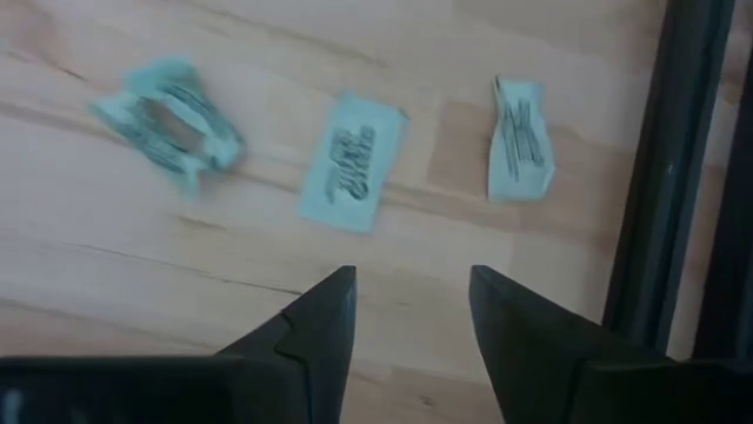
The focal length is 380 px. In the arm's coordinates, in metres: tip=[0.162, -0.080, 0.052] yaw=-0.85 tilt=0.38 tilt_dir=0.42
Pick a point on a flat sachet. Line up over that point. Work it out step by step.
Flat sachet: at (351, 161)
Spot straight below the gripper: (382, 252)
Error right in the picture ≈ -0.016 m
Error up in the picture ≈ 0.043 m
Picture right, in the arm's axes = (cos(yaw), sin(yaw)) = (cos(-0.85), sin(-0.85)) = (0.660, -0.751)
Picture up, in the arm's axes = (-sin(yaw), cos(yaw)) = (0.751, 0.660)
Move = error right × picture right + error up × picture up = -0.016 × (0.660, -0.751) + 0.043 × (0.751, 0.660) = (0.022, 0.040) m
New position = tip + move = (0.162, -0.080) + (0.022, 0.040) = (0.184, -0.040) m
Length of the move = √(0.022² + 0.040²) = 0.046 m
Lined up before the move (within 0.02 m)? 0.046 ≥ 0.02, so no
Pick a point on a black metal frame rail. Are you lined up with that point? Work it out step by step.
Black metal frame rail: at (690, 177)
Spot straight below the gripper: (382, 252)
Error right in the picture ≈ 0.152 m
Error up in the picture ≈ 0.037 m
Picture right, in the arm's axes = (cos(yaw), sin(yaw)) = (cos(-0.85), sin(-0.85)) = (0.660, -0.751)
Picture up, in the arm's axes = (-sin(yaw), cos(yaw)) = (0.751, 0.660)
Move = error right × picture right + error up × picture up = 0.152 × (0.660, -0.751) + 0.037 × (0.751, 0.660) = (0.128, -0.090) m
New position = tip + move = (0.162, -0.080) + (0.128, -0.090) = (0.290, -0.170) m
Length of the move = √(0.128² + (-0.090)²) = 0.156 m
Lined up (within 0.02 m)? 0.156 ≥ 0.02, so no
